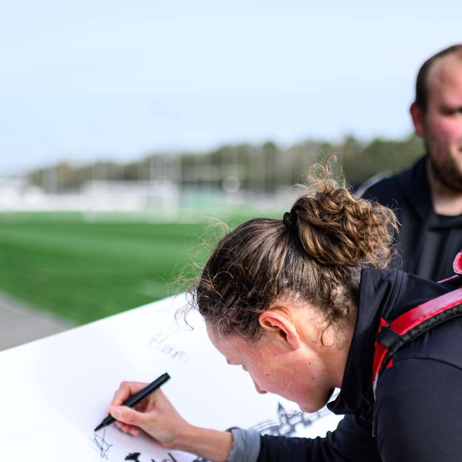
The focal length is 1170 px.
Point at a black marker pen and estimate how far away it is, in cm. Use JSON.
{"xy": [136, 398], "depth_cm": 148.8}
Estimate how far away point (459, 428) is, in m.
1.02
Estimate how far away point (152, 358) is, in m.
1.61
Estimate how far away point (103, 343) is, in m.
1.57
